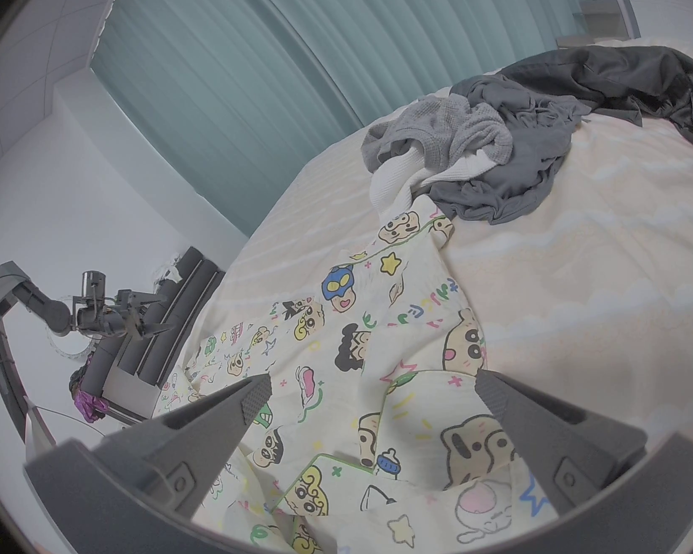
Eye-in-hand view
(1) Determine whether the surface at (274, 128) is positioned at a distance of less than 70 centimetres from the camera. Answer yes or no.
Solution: No
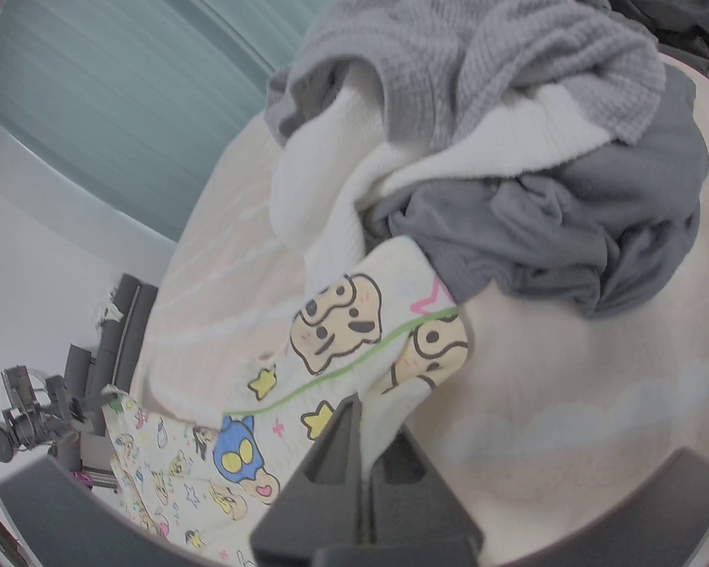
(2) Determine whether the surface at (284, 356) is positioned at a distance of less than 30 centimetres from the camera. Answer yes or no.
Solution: Yes
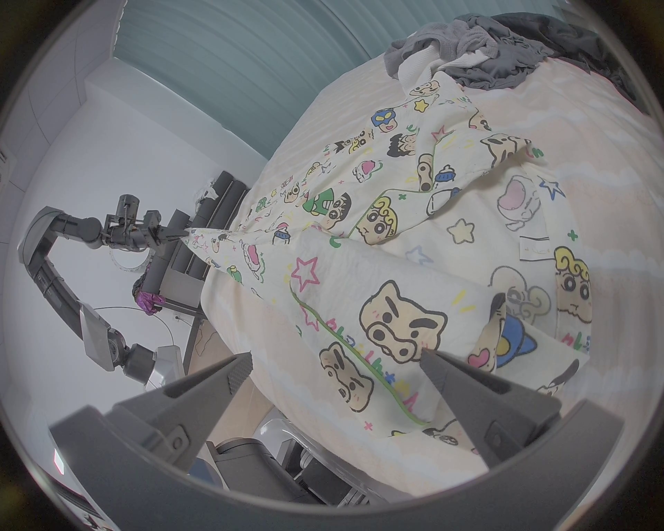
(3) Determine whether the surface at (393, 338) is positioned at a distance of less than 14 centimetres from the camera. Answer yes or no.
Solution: Yes
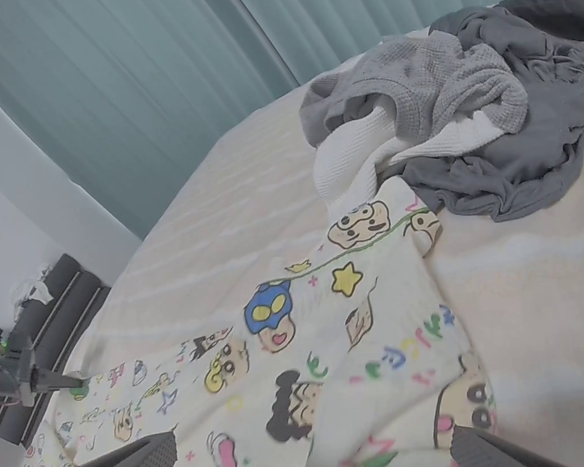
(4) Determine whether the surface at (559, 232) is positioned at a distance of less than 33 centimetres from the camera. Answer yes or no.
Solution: Yes
